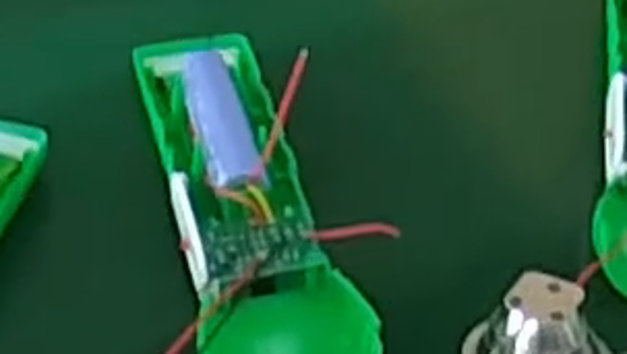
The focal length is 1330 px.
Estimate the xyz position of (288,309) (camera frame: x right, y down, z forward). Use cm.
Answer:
(-0.7, 3.9, 39.4)

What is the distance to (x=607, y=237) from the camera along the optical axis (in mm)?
403

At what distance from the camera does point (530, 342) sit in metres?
0.382

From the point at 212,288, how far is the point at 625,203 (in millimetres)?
130

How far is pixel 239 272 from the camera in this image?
38.5 centimetres

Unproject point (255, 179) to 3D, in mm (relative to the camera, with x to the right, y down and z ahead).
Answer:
(-18, 1, 405)

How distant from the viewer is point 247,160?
408mm

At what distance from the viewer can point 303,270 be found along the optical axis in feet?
1.291

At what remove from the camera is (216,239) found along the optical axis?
15.53 inches

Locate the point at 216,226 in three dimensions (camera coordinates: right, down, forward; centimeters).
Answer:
(-2.9, 1.5, 39.8)

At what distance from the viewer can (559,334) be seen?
377 mm

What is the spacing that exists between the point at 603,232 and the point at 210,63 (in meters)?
0.136

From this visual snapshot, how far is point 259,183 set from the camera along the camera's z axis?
40.5 cm

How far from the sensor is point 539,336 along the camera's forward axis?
38.0 centimetres
